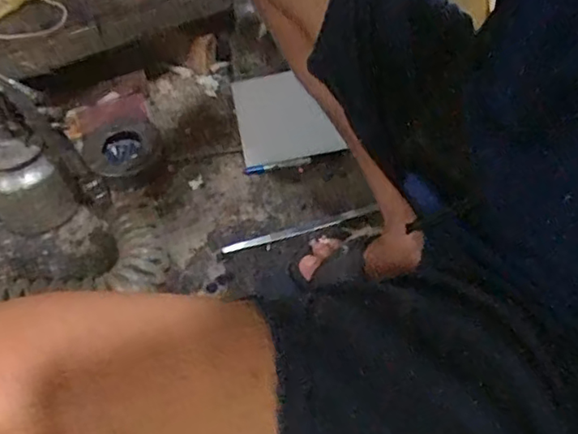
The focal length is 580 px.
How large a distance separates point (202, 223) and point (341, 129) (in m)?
0.25

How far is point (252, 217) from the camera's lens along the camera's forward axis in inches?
30.36

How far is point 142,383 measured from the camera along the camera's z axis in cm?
25.6

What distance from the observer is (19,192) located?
2.277 feet

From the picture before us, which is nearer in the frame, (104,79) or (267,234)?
(267,234)

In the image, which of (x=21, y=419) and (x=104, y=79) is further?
(x=104, y=79)

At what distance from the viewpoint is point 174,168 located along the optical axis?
82.1 cm

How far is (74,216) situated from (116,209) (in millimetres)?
89

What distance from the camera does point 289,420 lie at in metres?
0.27

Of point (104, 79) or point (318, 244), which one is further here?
point (104, 79)

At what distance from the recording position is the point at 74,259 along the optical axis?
0.75m

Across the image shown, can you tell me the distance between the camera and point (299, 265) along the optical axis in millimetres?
703

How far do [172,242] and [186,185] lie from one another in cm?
9.7

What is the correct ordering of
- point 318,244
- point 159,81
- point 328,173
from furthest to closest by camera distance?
point 159,81, point 328,173, point 318,244

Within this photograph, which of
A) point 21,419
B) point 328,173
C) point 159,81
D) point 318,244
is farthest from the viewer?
point 159,81

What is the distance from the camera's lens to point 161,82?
0.93 meters

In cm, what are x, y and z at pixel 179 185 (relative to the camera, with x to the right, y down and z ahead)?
(-15.0, -4.4, 80.2)

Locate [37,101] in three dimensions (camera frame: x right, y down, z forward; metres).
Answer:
(-0.259, -0.119, 0.604)

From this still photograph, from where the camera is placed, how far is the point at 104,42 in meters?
0.77

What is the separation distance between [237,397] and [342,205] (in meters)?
0.52

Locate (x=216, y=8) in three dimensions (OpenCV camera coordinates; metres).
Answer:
(-0.106, -0.302, 0.832)

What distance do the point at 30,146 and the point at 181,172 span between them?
200 mm

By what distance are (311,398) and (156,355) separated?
0.244 feet
